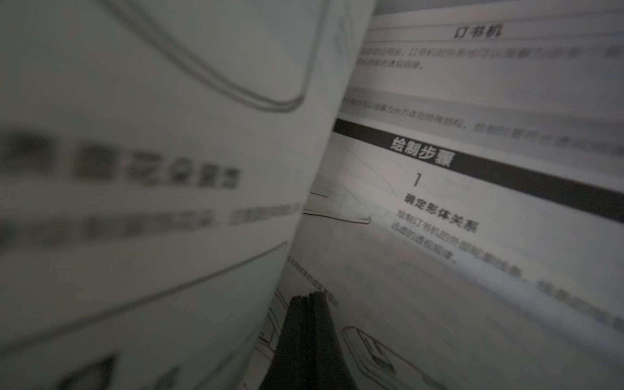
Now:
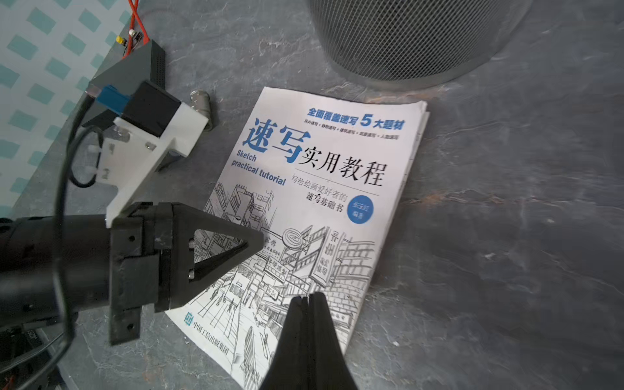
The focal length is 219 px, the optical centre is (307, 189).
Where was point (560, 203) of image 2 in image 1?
out of view
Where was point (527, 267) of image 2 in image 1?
out of view
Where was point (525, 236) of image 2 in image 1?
out of view
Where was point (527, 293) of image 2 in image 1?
out of view
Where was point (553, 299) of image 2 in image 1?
out of view
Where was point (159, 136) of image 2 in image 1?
moved
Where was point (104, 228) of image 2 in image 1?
moved
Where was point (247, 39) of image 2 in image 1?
out of view
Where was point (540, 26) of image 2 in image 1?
out of view
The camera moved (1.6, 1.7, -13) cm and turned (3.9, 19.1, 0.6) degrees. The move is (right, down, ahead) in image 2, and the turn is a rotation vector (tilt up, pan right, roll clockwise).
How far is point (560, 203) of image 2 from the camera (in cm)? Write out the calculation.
Same point in image 1: out of view, so can't triangulate
Depth ≈ 16.1 cm
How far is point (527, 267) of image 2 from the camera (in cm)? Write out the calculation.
Same point in image 1: out of view, so can't triangulate
Depth ≈ 15.7 cm
